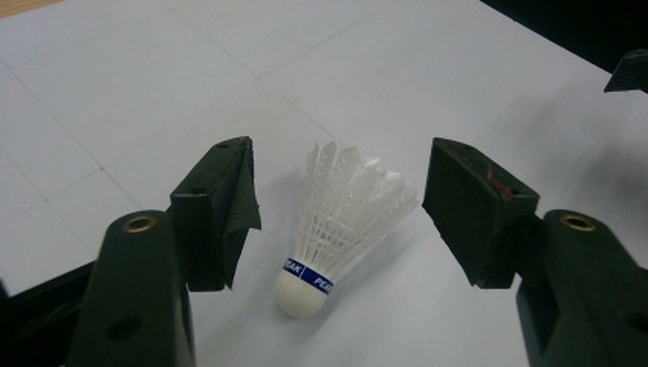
Query: Distance to the spot at pixel (396, 77) exceeds distance to the spot at pixel (86, 124) by how much?
Result: 7.4 cm
Query: Locate a white feather shuttlecock and estimate the distance from the camera (centimetres).
Result: (336, 228), 15.2 cm
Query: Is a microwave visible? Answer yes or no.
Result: no
Query: Kindly provide the distance between the spot at pixel (12, 291) and the spot at pixel (112, 190).
Result: 6.0 cm
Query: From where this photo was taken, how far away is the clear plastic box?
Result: clear plastic box not found
